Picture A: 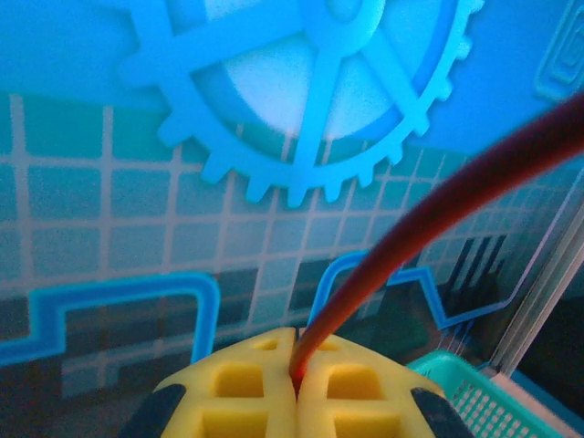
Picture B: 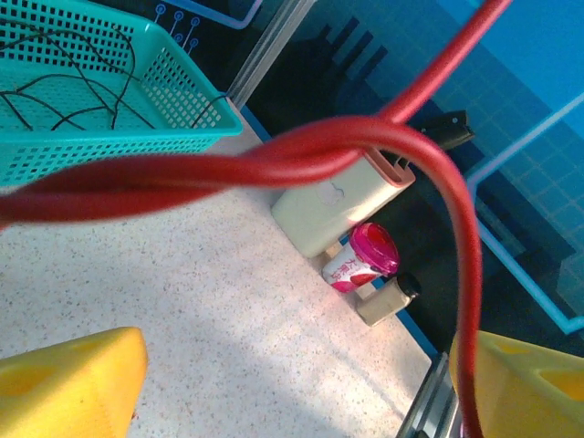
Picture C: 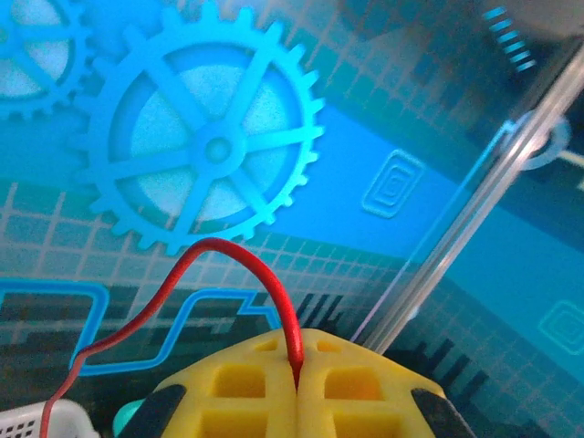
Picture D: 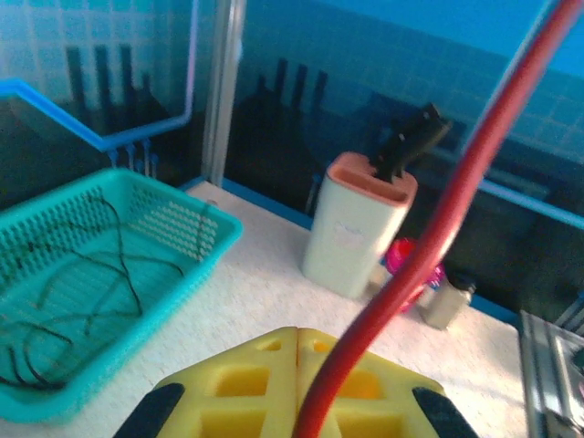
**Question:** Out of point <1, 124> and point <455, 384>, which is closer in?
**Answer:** point <1, 124>

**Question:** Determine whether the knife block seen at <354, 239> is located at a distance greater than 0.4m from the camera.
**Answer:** yep

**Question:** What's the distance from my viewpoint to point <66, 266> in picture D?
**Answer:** around 0.527m

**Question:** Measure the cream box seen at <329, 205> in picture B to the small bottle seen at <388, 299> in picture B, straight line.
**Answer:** around 0.180m

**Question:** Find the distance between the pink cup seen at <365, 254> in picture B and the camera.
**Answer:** around 0.545m

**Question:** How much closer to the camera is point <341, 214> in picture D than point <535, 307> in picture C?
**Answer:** 0.131m

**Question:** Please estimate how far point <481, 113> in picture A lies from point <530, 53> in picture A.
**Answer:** around 0.078m

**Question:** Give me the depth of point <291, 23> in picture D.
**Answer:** around 0.649m

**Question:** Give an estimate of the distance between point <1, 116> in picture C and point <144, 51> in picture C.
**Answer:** around 0.124m

